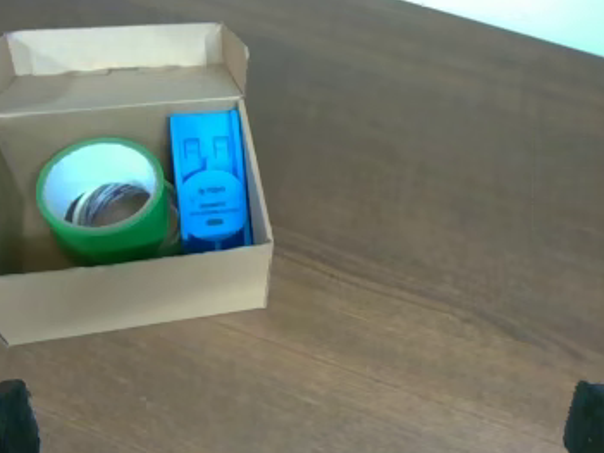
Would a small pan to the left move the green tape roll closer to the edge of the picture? no
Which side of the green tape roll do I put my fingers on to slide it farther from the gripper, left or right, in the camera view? right
